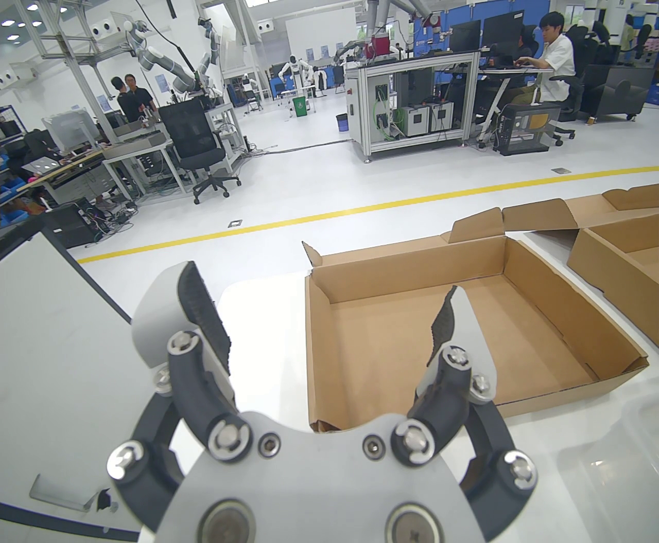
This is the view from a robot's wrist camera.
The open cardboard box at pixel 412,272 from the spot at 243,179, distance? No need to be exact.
Straight line: 326 centimetres.
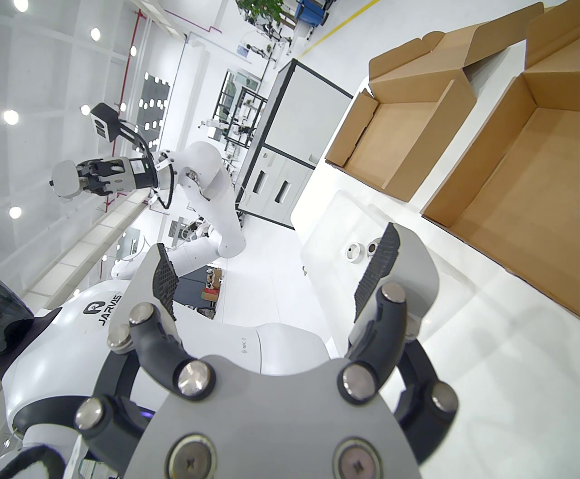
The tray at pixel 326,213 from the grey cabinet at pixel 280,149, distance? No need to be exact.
Straight line: 69 centimetres.
